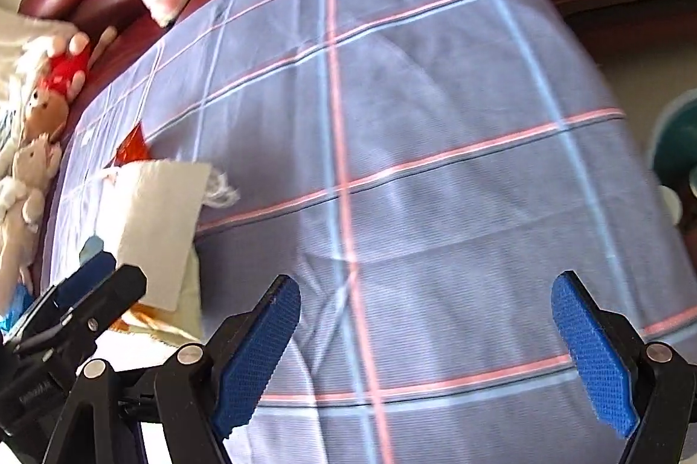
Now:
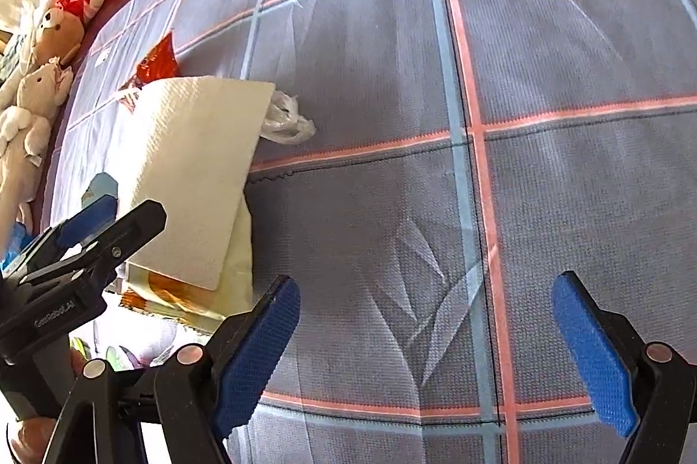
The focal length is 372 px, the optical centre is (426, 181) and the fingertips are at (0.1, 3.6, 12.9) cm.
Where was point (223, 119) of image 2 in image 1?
[177, 193]
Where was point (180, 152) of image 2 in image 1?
[149, 217]
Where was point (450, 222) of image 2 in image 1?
[325, 255]
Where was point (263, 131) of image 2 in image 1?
[204, 200]
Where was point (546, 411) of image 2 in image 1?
[403, 396]
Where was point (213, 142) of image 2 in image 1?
[170, 209]
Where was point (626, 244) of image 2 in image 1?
[451, 261]
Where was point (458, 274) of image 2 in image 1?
[331, 292]
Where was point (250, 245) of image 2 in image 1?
[198, 281]
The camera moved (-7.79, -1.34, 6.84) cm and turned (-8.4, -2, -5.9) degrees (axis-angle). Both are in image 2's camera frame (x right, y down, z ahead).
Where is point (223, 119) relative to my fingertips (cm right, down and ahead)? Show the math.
Same point in image 1: (177, 193)
Lens distortion: too large to triangulate
Depth ≈ 20.8 cm
Right of the camera ≈ -12.8 cm
Down from the camera ≈ -3.9 cm
From the fingertips = (right, down, depth) - fingertips = (-12.8, -3.9, 20.8) - (0.1, 3.6, 12.9) = (-12.9, -7.5, 7.9) cm
Between the fingers? no
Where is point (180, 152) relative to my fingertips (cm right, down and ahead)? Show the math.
Same point in image 1: (149, 217)
Lens distortion: too large to triangulate
Depth ≈ 19.5 cm
Right of the camera ≈ -15.4 cm
Down from the camera ≈ -1.8 cm
From the fingertips = (right, down, depth) - fingertips = (-15.4, -1.8, 19.5) - (0.1, 3.6, 12.9) = (-15.5, -5.4, 6.6) cm
Between the fingers? no
